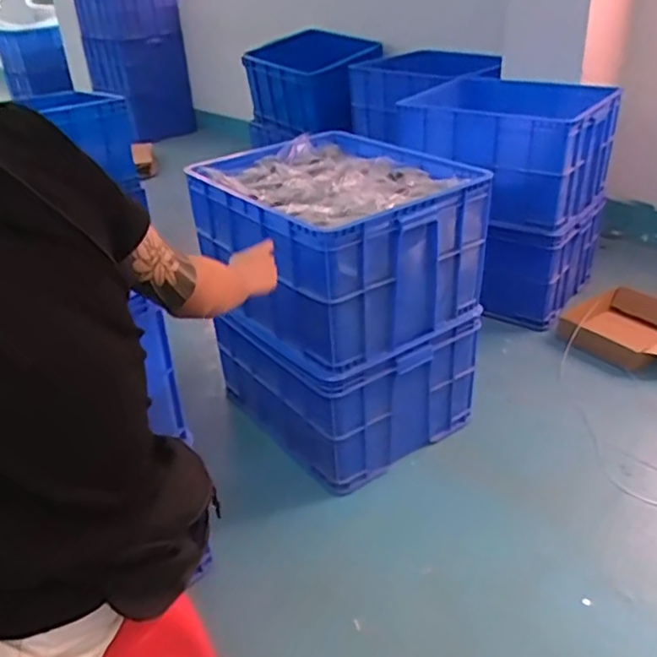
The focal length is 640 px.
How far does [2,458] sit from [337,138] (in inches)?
53.63

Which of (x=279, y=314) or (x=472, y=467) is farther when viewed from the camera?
(x=472, y=467)

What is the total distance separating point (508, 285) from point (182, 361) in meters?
1.025

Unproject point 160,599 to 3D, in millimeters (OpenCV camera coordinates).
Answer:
(-187, 301, 717)

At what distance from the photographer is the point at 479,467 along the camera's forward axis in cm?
160.2

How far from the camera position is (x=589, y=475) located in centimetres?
156.3

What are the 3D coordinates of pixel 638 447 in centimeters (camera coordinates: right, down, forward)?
(79.0, 30.2, 163.8)

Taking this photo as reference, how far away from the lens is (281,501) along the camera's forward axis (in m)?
1.520

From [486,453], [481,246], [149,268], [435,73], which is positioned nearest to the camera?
[149,268]

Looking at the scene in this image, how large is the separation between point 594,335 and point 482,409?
442 mm

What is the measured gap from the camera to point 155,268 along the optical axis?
2.322ft

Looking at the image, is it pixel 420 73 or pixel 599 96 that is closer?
pixel 599 96

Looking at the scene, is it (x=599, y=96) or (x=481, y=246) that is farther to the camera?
(x=599, y=96)

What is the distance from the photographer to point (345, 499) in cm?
151.3

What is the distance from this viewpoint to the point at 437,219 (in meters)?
1.333

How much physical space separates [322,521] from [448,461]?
1.162 feet

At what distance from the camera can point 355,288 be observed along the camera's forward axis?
129.0cm

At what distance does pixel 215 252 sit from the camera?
5.281 feet

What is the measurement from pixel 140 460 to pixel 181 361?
1192 mm

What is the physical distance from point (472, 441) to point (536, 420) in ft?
0.643

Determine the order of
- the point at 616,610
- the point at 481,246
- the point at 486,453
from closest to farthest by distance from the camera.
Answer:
the point at 616,610, the point at 481,246, the point at 486,453

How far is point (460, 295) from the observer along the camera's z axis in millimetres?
1509

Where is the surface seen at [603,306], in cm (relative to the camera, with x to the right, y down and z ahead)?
(87.9, -7.2, 205.8)
